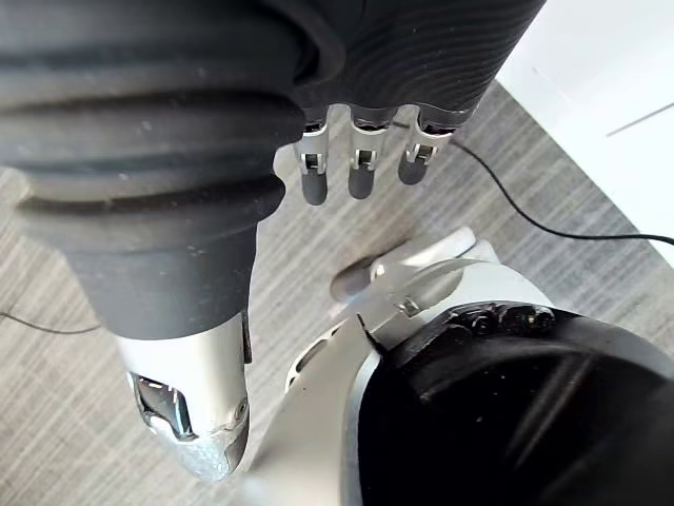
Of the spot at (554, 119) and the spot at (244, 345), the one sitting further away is the spot at (554, 119).
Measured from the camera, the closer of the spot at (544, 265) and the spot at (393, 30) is the spot at (393, 30).
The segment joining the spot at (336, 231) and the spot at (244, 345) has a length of 55 centimeters.
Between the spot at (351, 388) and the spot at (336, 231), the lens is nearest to the spot at (351, 388).
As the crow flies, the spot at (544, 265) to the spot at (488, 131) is 27 centimeters.
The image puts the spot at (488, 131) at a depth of 55 centimeters.
